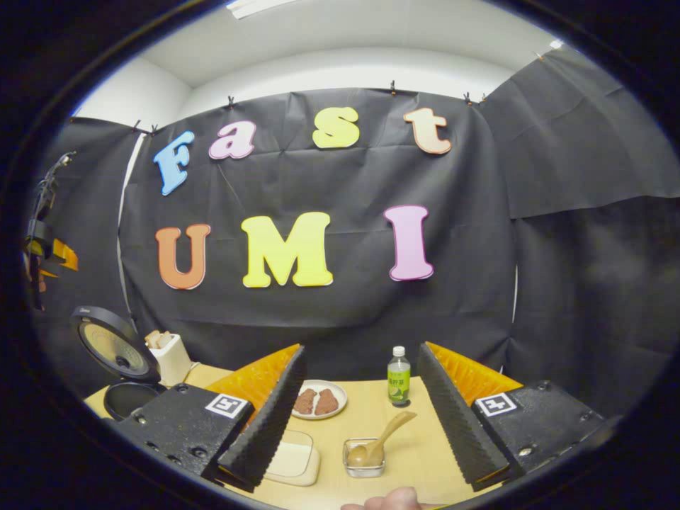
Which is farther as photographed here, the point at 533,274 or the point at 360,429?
the point at 533,274

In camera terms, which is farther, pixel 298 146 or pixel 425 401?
pixel 298 146

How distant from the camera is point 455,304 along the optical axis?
0.780 m

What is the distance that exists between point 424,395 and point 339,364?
14.62 inches

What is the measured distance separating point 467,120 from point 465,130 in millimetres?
97

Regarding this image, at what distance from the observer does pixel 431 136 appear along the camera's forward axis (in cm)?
83.3

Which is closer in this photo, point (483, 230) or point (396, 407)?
point (396, 407)

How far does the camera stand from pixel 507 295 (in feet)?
2.385

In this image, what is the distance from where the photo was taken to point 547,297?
55.6cm

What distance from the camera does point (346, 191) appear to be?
84.5 cm

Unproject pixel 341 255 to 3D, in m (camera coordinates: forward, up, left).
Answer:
(0.830, -0.002, -0.006)

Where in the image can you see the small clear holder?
(363, 460)

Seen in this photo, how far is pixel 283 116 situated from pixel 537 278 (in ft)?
4.332

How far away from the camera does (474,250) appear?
0.778 m

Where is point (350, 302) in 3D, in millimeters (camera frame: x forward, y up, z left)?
(807, -196, -38)

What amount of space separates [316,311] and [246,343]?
13.52 inches

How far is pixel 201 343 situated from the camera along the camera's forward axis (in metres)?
0.809

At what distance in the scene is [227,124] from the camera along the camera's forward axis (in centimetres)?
84.7
